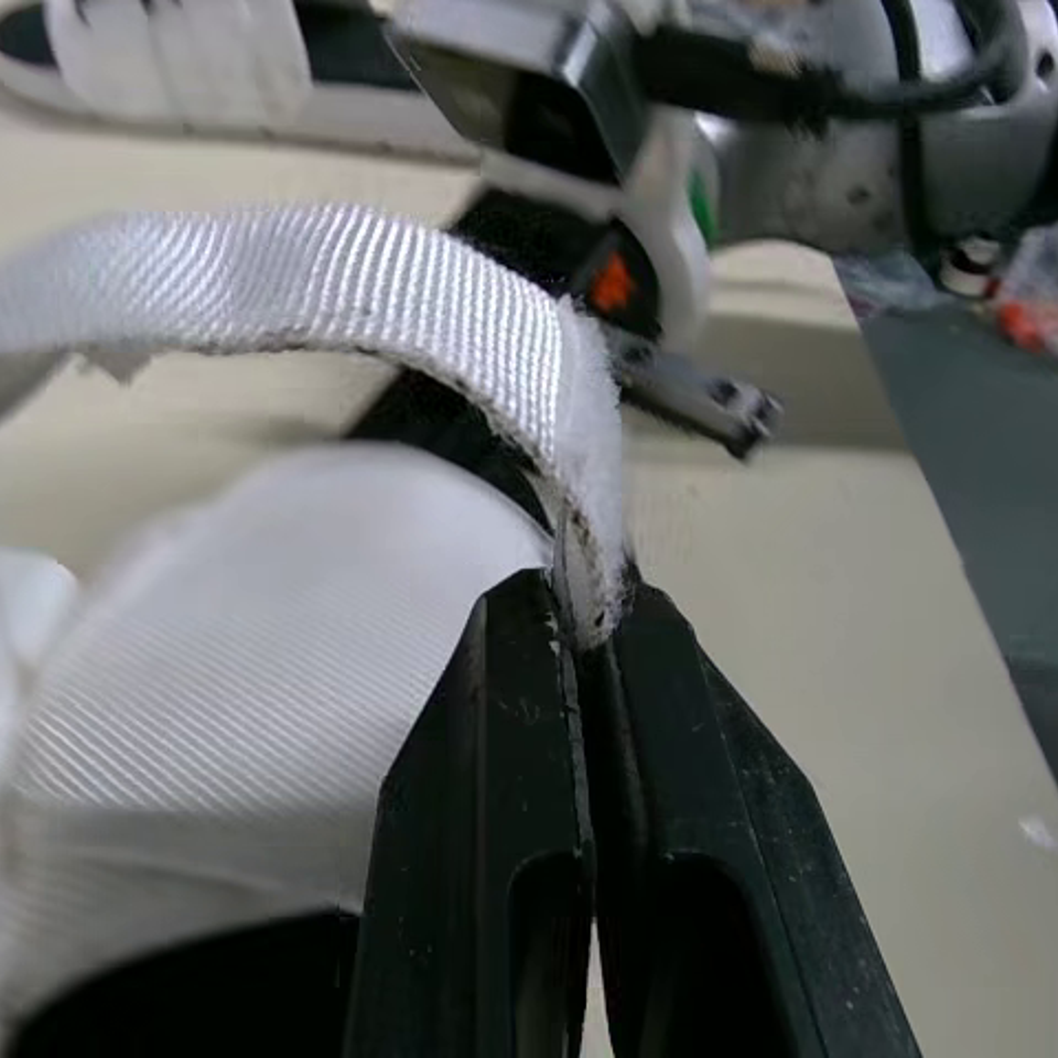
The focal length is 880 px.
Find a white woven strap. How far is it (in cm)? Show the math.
Pixel: (208, 65)
Edges: (58, 63), (307, 63)
Size in pixels = 307 - 58 = 249 px
Actual size ≈ 10.2 cm
Depth = focal length × actual size / size in pixels = 880 × 10.2 / 249 = 36.0 cm
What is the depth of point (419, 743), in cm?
6.9
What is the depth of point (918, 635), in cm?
21.3
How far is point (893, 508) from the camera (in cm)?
24.4
